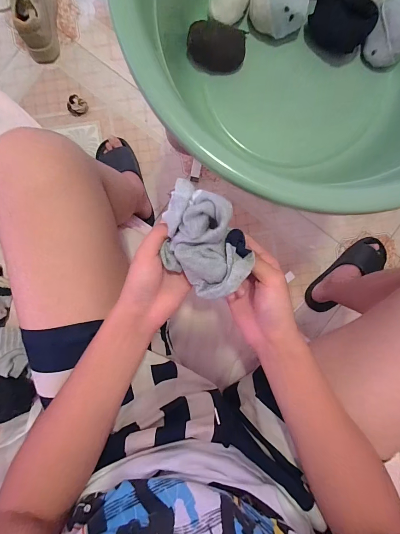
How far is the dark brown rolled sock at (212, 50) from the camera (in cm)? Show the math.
Opposite edges: (186, 46), (245, 46)
Physical span ≈ 8.5 cm
Span in the image = 245 - 186 = 59 px
Focal length ≈ 280 px
Distance from the camera = focal length · physical span / span in the image = 280 · 8.5 / 59 = 40.3 cm
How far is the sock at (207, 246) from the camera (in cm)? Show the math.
Opposite edges: (206, 190), (206, 298)
Physical span ≈ 10.8 cm
Span in the image = 298 - 190 = 108 px
Distance from the camera = focal length · physical span / span in the image = 280 · 10.8 / 108 = 28.0 cm
